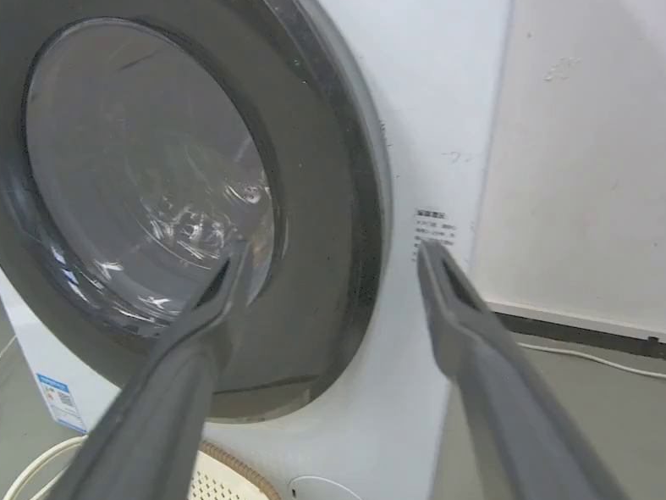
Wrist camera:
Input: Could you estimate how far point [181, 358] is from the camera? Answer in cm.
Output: roughly 8.0 cm
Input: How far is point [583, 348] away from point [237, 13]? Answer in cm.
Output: roughly 93.6 cm
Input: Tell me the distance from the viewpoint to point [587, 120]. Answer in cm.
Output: roughly 71.7 cm
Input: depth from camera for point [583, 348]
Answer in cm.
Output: roughly 88.5 cm
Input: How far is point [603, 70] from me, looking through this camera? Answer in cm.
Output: roughly 67.6 cm
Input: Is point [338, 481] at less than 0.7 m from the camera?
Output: yes
